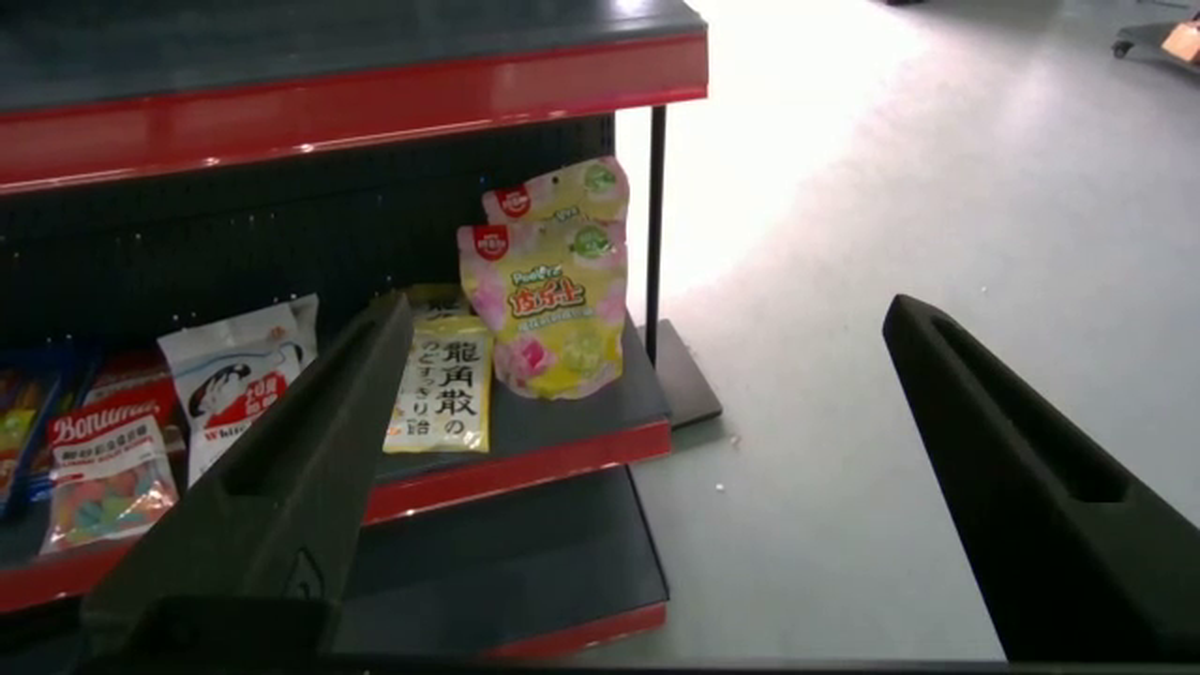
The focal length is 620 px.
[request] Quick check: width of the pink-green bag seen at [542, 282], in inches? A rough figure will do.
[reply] Looks like 6 inches.
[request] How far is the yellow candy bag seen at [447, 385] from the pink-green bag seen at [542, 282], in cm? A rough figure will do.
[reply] Looks like 18 centimeters.
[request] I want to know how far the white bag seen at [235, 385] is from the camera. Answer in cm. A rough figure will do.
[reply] I'd say 69 centimeters.
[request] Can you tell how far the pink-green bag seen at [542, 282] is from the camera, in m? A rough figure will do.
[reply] Maybe 0.64 meters.
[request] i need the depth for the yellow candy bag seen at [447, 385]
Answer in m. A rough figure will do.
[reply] About 0.71 meters.
